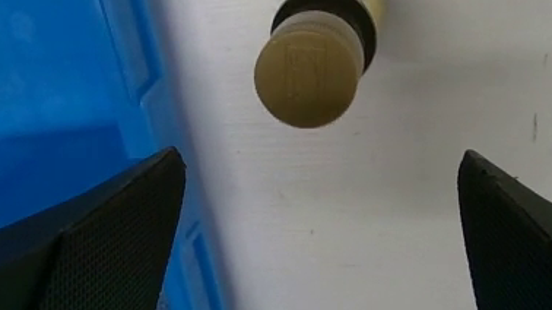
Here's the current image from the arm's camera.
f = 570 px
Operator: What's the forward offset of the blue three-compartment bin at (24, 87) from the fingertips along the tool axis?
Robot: 123 mm
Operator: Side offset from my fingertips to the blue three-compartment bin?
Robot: 174 mm left
